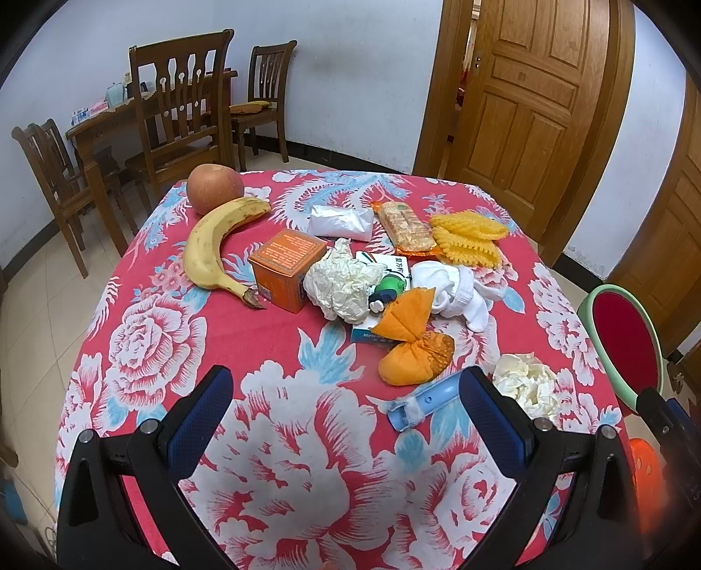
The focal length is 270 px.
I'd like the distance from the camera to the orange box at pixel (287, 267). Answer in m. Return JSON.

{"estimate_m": 0.195}

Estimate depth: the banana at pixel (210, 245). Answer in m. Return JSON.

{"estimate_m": 0.230}

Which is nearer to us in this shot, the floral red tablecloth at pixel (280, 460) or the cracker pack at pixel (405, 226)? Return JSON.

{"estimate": "floral red tablecloth"}

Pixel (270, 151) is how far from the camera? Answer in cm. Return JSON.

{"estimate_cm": 188.7}

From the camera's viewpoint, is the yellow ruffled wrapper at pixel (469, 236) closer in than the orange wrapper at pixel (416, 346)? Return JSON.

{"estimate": false}

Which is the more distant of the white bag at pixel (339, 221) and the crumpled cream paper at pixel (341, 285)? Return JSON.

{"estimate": "white bag"}

